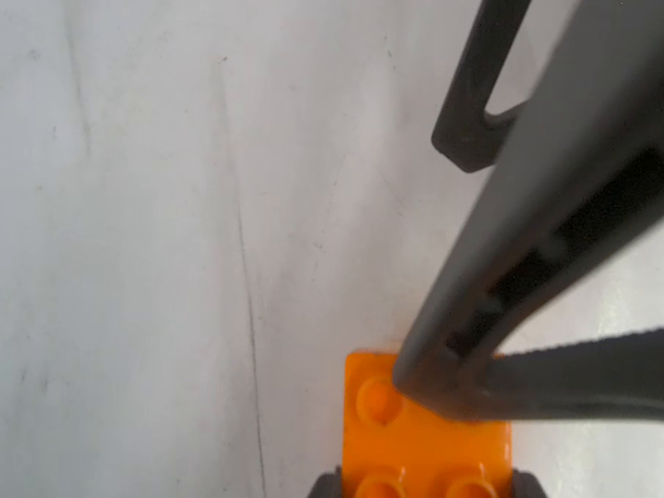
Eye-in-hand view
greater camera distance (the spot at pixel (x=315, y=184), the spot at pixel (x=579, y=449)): The spot at pixel (x=315, y=184).
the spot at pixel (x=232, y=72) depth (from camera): 18.1 cm.
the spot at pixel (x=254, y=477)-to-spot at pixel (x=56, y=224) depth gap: 2.8 cm.
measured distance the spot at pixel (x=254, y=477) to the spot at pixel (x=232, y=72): 12.5 cm.
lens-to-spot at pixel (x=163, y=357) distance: 17.1 cm.
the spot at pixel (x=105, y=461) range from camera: 17.0 cm.
